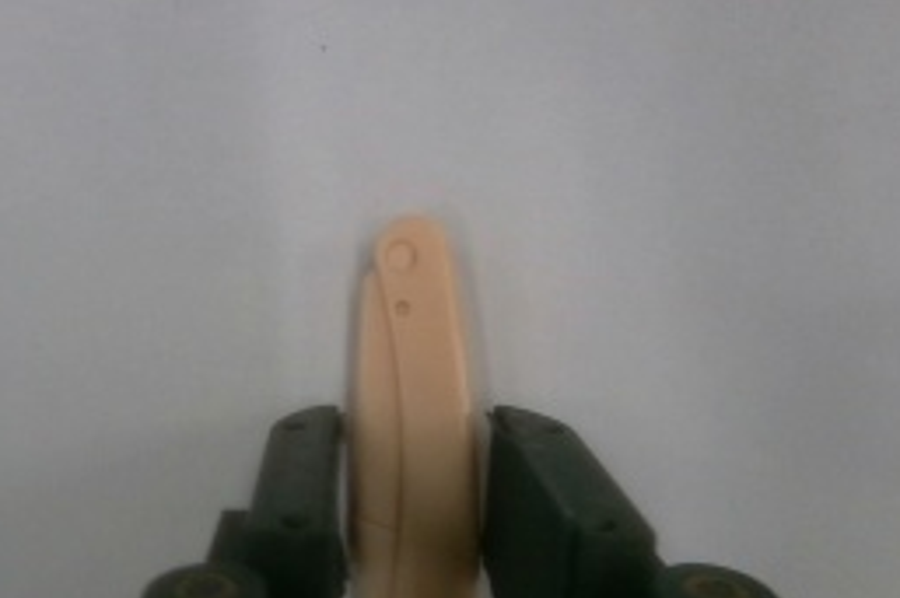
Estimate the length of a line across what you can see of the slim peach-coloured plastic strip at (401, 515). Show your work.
True span: about 1.4 cm
Edge pixels: (356, 517), (475, 514)
Span in pixels = sqrt((475 - 356)^2 + (517 - 514)^2) = 119 px
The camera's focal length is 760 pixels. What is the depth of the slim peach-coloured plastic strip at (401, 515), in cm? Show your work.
Distance from the camera = focal length * true span / span in pixels = 760 * 1.4 / 119 = 8.9 cm
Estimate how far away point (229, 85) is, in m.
0.11
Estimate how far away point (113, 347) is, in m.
0.11
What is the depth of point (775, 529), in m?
0.11
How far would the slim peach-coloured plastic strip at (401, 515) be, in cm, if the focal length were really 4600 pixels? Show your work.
Distance from the camera = focal length * true span / span in pixels = 4600 * 1.4 / 119 = 54.1 cm
